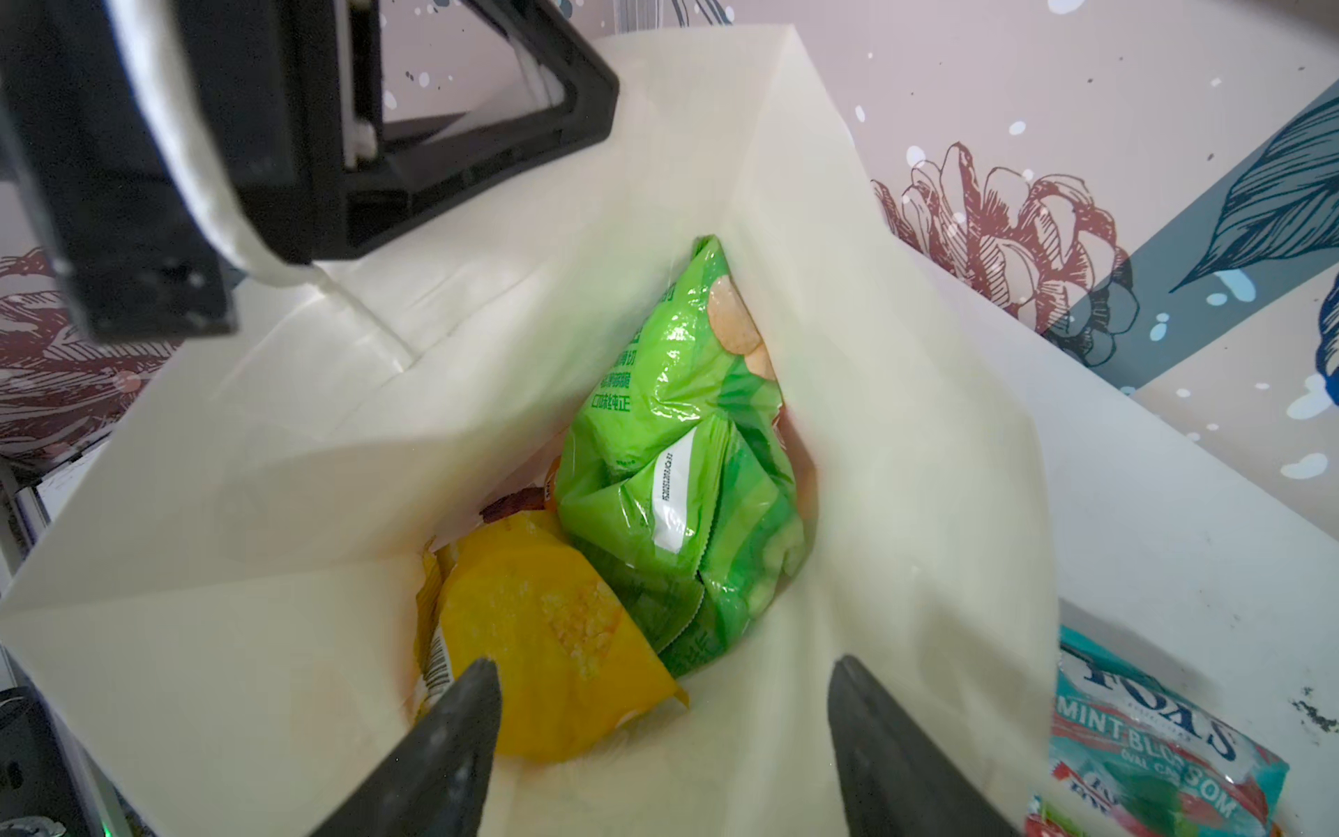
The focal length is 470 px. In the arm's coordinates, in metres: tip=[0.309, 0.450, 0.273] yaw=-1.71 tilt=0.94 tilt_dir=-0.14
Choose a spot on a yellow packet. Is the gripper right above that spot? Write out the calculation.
Yellow packet: pixel (551, 646)
Going straight down, the gripper lands at: (663, 674)
Offset right in the image: about -0.049 m
Offset up in the image: about 0.010 m
Image right, in the arm's axes = (cos(yaw), sin(yaw)) = (cos(-1.71), sin(-1.71)) = (-0.139, -0.990)
Image up, in the arm's axes = (-sin(yaw), cos(yaw)) = (0.990, -0.139)
Move = offset right * image right + offset up * image up = -0.049 * (-0.139, -0.990) + 0.010 * (0.990, -0.139) = (0.017, 0.047) m
Target = tip + move = (0.309, 0.450) + (0.017, 0.047) = (0.326, 0.497) m
Distance to move = sqrt(0.017^2 + 0.047^2) = 0.050 m
Lined up (within 0.02 m)? 0.050 >= 0.02, so no
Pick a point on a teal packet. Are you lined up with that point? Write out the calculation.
Teal packet: pixel (1144, 731)
Going straight down, the gripper lands at: (663, 674)
Offset right in the image: about 0.281 m
Offset up in the image: about -0.031 m
Image right, in the arm's axes = (cos(yaw), sin(yaw)) = (cos(-1.71), sin(-1.71)) = (-0.139, -0.990)
Image up, in the arm's axes = (-sin(yaw), cos(yaw)) = (0.990, -0.139)
Move = offset right * image right + offset up * image up = 0.281 * (-0.139, -0.990) + (-0.031) * (0.990, -0.139) = (-0.070, -0.274) m
Target = tip + move = (0.309, 0.450) + (-0.070, -0.274) = (0.239, 0.176) m
Distance to move = sqrt((-0.070)^2 + (-0.274)^2) = 0.283 m
Lined up (within 0.02 m)? 0.283 >= 0.02, so no
